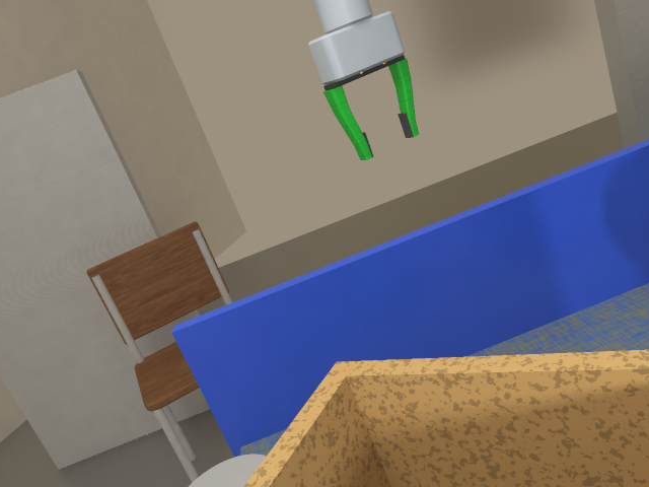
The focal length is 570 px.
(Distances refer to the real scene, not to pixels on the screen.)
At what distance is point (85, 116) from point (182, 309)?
82.1 centimetres

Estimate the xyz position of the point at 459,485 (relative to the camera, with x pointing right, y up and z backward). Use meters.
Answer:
(0.071, -0.127, -0.297)

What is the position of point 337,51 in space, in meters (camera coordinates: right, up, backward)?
(0.014, 0.214, -0.632)

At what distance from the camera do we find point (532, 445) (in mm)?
263

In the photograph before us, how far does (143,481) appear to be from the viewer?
223.4 cm

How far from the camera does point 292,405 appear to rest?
2.196 ft

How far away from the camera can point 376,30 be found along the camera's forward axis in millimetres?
651

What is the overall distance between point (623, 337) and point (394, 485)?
40.0 centimetres

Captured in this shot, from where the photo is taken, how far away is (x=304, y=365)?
65.8 centimetres

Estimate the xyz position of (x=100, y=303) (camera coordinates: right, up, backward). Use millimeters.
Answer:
(-925, -250, -2381)

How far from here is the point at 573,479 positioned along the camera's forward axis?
0.26 meters

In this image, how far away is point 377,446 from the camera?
12.32 inches

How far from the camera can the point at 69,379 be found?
96.61 inches

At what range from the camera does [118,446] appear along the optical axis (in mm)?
2561
